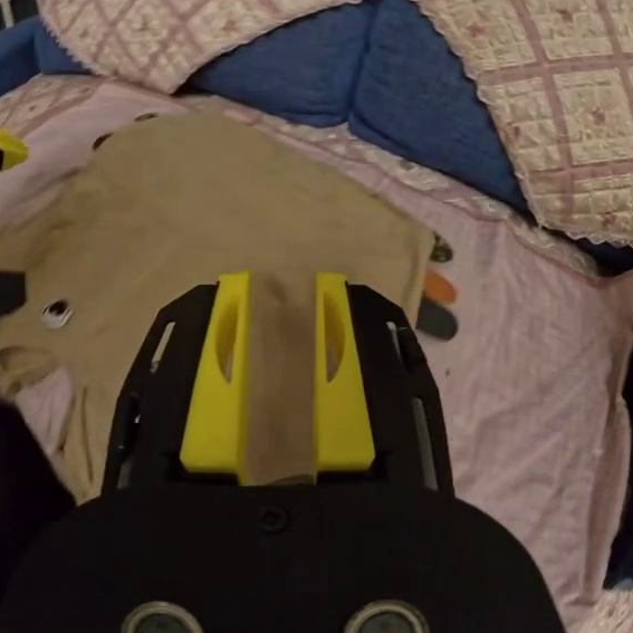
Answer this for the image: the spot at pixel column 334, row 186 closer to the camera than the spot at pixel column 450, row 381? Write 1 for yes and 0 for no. 0
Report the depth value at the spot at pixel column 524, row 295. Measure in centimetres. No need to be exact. 40 centimeters
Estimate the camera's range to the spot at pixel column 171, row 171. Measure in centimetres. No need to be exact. 37 centimeters
